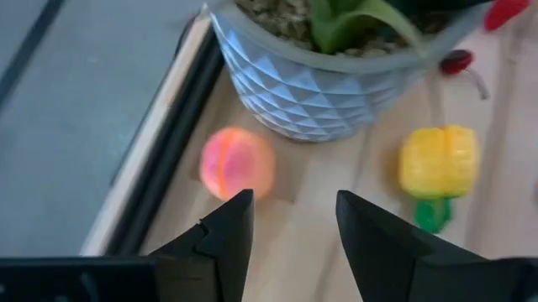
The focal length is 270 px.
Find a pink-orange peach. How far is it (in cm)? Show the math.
Position in the image: (237, 162)
Edges: (199, 164), (275, 164)
Apparent size = 275 - 199 = 76 px
True size ≈ 5.4 cm
Depth = focal length × true size / apparent size = 270 × 5.4 / 76 = 19.2 cm
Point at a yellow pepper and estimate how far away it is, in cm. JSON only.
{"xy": [439, 161], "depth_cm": 18.0}
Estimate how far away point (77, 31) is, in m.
1.196
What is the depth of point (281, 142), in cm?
22.4
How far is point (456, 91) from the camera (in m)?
0.233
